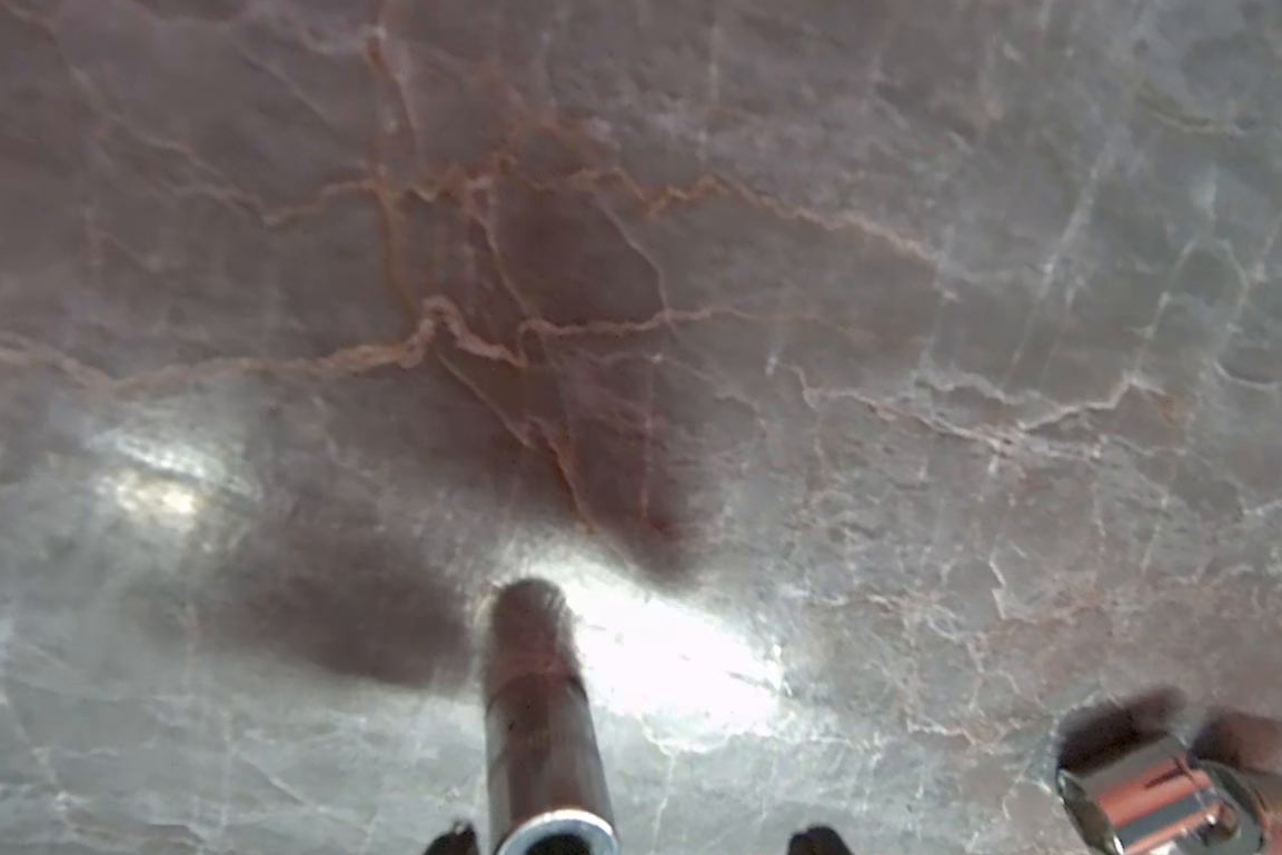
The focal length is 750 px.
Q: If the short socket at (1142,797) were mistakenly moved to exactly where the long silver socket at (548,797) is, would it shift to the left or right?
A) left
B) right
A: A
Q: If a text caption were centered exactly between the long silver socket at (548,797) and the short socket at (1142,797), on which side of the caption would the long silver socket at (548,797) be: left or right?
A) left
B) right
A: A
